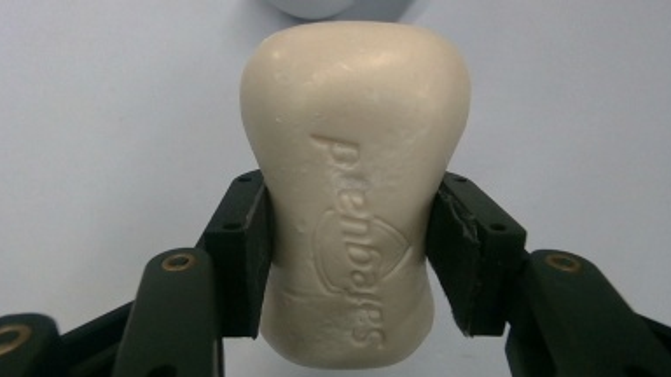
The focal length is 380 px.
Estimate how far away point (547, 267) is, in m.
0.072
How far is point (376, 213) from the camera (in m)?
0.089
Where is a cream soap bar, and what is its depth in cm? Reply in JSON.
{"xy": [353, 89], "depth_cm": 8.0}
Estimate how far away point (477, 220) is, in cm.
7.9
